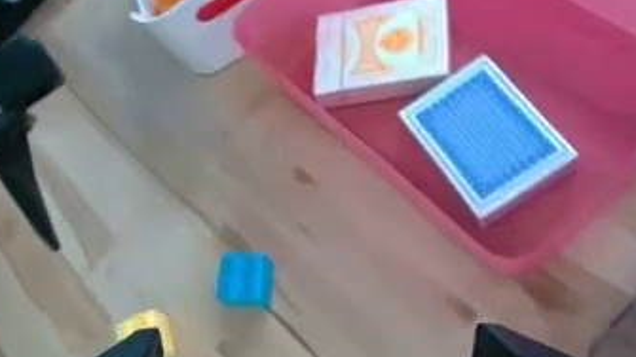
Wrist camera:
Prompt: From this vantage point, how far off is the blue block located at (x=247, y=268) (cm)? Roughly is fine.
Response: 41

Prompt: Looking at the blue block located at (x=247, y=268), how wide is it (cm)? Roughly is fine.
Response: 4

